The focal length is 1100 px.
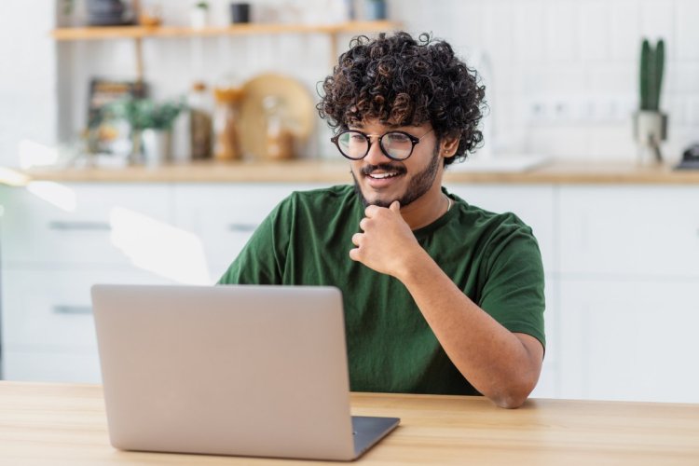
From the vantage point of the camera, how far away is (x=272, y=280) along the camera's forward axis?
1997 millimetres

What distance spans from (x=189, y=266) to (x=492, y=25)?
4.44ft

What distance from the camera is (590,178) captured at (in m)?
3.17

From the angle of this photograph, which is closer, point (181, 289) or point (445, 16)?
point (181, 289)

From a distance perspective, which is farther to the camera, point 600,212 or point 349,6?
point 349,6

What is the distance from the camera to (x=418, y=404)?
5.15ft

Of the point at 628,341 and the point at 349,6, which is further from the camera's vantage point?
the point at 349,6

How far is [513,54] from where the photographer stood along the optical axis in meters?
3.85

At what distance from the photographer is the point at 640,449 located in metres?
1.35

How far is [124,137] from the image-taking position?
404 cm

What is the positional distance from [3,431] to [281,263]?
2.12ft

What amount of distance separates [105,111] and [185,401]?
2.94 meters

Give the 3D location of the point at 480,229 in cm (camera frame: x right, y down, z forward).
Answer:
(23, -1, 190)

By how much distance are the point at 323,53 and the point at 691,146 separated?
1.39m

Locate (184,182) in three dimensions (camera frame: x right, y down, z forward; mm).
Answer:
(-530, -163, 3521)

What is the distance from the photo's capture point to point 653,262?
3168 mm

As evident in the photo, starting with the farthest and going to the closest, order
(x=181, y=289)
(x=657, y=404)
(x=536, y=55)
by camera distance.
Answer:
(x=536, y=55) > (x=657, y=404) > (x=181, y=289)

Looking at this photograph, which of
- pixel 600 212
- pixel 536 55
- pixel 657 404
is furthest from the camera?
pixel 536 55

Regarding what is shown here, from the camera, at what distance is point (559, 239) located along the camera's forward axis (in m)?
3.24

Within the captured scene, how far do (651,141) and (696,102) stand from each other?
276 millimetres

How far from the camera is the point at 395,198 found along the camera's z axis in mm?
1782

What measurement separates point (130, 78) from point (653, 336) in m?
2.21

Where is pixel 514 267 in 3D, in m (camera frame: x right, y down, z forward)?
(0.27, 0.06, 1.82)
